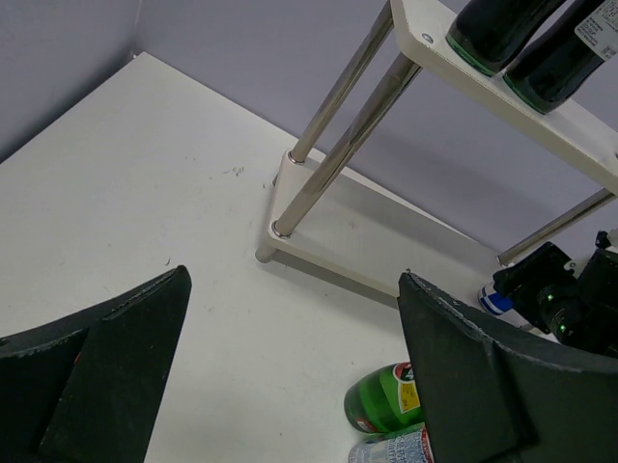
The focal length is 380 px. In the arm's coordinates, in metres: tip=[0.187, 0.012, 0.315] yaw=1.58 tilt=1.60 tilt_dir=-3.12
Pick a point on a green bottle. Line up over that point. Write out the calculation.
Green bottle: pixel (382, 404)
Spot straight below the gripper: (143, 440)
Gap right in the image ≈ 0.232 m
Gap up in the image ≈ 0.050 m
Image right, in the arm's axes = (cos(yaw), sin(yaw)) = (cos(1.58), sin(1.58)) = (-0.009, 1.000)
Image up, in the arm's axes = (-sin(yaw), cos(yaw)) = (-1.000, -0.009)
Move = gap right · image right + gap up · image up = 0.232 · (-0.009, 1.000) + 0.050 · (-1.000, -0.009) = (-0.052, 0.232) m
New position = tip + move = (0.187, 0.012) + (-0.052, 0.232) = (0.135, 0.244) m
Length of the move = √((-0.052)² + 0.232²) = 0.238 m
Lined up already (within 0.02 m)? 0.238 ≥ 0.02, so no
